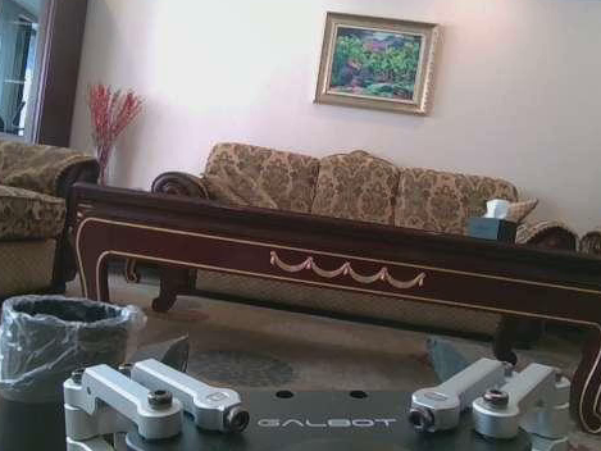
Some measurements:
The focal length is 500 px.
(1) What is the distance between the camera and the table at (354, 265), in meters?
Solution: 1.48m
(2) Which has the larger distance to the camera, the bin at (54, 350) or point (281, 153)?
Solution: point (281, 153)
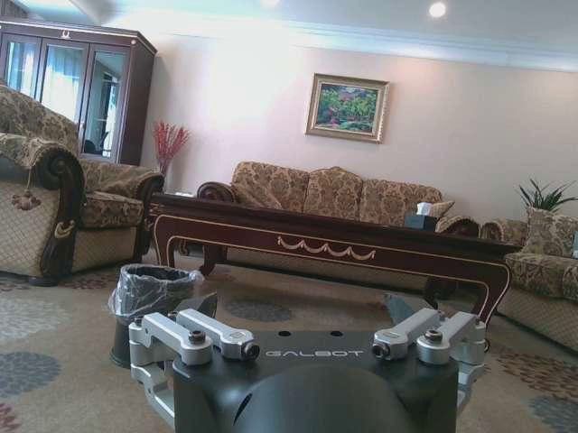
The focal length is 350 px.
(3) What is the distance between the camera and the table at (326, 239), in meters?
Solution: 1.65m
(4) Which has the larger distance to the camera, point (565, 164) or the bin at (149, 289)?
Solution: point (565, 164)
